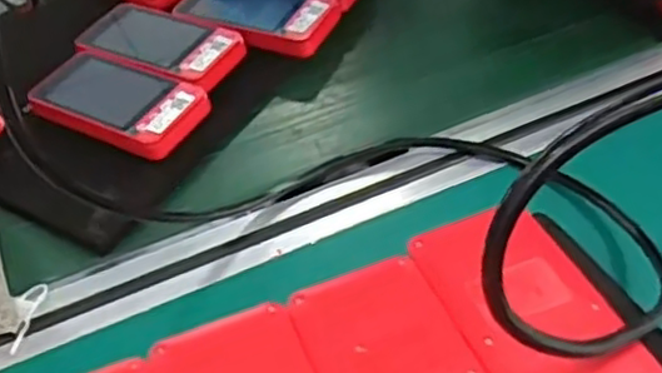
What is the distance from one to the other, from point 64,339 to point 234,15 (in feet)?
0.929

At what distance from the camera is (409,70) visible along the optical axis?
0.630 metres

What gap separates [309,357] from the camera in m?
0.336

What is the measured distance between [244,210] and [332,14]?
190mm

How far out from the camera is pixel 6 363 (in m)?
0.436

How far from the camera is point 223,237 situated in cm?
49.0

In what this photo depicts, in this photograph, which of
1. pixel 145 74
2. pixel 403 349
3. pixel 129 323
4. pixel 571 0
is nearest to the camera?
pixel 403 349

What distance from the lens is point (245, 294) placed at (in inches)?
18.32

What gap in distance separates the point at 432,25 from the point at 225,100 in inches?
7.91

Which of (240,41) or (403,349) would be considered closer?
(403,349)

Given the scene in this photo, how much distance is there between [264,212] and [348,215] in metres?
0.052

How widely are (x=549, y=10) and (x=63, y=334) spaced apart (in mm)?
487

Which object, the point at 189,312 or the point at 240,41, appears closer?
the point at 189,312

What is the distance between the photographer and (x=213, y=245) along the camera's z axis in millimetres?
486

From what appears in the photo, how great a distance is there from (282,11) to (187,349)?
335 mm

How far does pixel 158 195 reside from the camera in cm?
50.5

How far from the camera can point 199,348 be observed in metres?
0.341

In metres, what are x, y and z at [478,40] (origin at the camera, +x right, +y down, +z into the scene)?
(0.123, -0.122, 0.673)

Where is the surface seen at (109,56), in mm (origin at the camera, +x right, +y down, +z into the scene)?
(-162, -95, 582)

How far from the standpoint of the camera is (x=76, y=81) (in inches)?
22.18

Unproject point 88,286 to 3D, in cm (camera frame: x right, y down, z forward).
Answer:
(-14.2, 5.8, 47.0)

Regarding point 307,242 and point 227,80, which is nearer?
point 307,242

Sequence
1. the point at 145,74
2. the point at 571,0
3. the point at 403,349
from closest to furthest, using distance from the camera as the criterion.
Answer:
the point at 403,349
the point at 145,74
the point at 571,0
